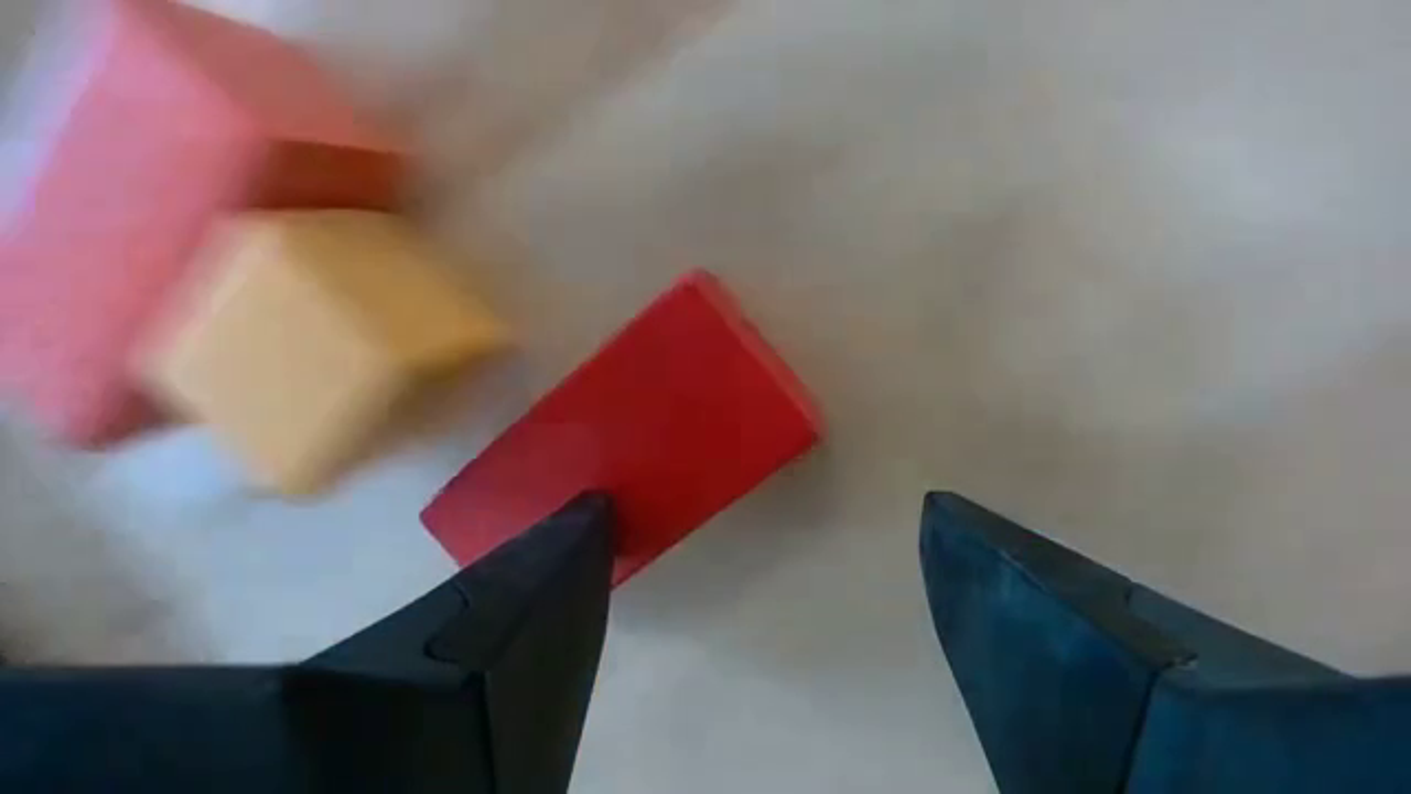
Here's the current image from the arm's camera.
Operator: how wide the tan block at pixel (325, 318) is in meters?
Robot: About 0.040 m
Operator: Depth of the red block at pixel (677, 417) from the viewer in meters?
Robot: About 0.098 m
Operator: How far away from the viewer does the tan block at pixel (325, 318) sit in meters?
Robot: About 0.090 m
